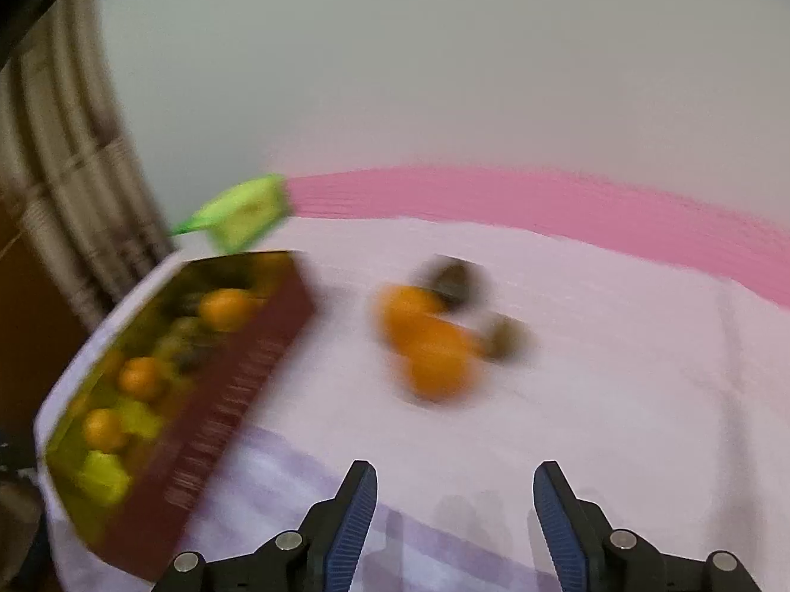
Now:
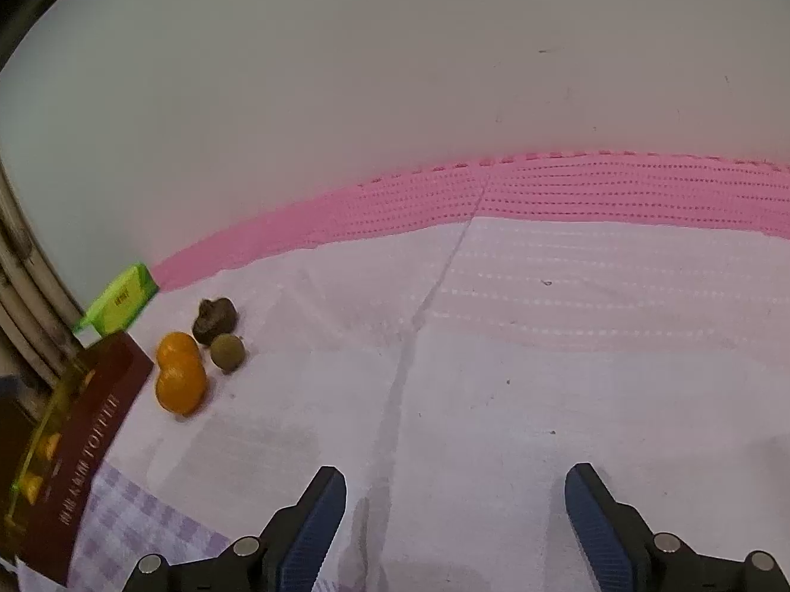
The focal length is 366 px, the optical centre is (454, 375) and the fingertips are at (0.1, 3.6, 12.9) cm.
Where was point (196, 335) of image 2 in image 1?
[445, 300]
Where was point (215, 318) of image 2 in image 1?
[473, 287]
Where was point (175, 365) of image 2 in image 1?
[436, 336]
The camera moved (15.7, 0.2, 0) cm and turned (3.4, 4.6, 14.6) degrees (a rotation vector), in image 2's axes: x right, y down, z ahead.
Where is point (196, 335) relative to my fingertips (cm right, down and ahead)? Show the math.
Match in image 1: (445, 300)
Lens distortion: too large to triangulate
Depth by eye ≈ 23.2 cm
Right of the camera ≈ -20.1 cm
Down from the camera ≈ -3.1 cm
From the fingertips = (right, down, depth) − fingertips = (-20.1, -3.1, 23.2) − (0.1, 3.6, 12.9) = (-20.2, -6.7, 10.3) cm
Would closing now pinch that exact spot? no
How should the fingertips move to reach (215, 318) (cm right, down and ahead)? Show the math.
Match in image 1: (473, 287)
Lens distortion: too large to triangulate
Depth by eye ≈ 23.5 cm
Right of the camera ≈ -18.4 cm
Down from the camera ≈ -4.4 cm
From the fingertips = (right, down, depth) − fingertips = (-18.4, -4.4, 23.5) − (0.1, 3.6, 12.9) = (-18.5, -8.0, 10.6) cm
Would closing now pinch that exact spot? no
